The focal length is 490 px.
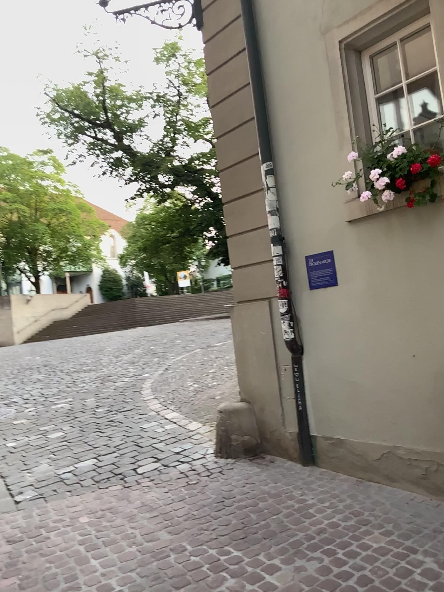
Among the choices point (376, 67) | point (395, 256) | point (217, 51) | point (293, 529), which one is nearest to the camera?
point (293, 529)

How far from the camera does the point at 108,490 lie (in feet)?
12.7

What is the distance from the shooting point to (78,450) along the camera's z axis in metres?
4.87

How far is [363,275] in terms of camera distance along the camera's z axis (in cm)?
362

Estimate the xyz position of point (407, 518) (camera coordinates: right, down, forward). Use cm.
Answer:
(113, 137, 302)

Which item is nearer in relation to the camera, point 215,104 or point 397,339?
point 397,339

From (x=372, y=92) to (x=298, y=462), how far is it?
3021mm

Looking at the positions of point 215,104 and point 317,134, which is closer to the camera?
point 317,134

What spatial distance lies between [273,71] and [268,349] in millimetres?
2358

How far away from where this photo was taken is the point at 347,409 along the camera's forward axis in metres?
3.80

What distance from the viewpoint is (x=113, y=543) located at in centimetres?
304

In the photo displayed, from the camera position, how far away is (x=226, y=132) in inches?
183

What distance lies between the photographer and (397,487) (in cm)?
345

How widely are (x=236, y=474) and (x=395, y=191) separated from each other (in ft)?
8.20

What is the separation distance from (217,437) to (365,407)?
145 centimetres

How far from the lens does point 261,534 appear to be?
118 inches

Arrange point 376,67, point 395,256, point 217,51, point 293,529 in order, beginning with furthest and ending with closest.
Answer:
point 217,51 > point 376,67 > point 395,256 > point 293,529

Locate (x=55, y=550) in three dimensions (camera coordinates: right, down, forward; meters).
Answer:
(-1.03, 1.57, 3.02)

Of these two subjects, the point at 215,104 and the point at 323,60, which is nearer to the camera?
the point at 323,60

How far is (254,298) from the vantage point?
446cm

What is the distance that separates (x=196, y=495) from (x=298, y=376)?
1244 millimetres

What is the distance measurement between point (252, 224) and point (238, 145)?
0.73 metres

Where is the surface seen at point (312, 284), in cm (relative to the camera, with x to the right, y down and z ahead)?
(72, -8, 398)
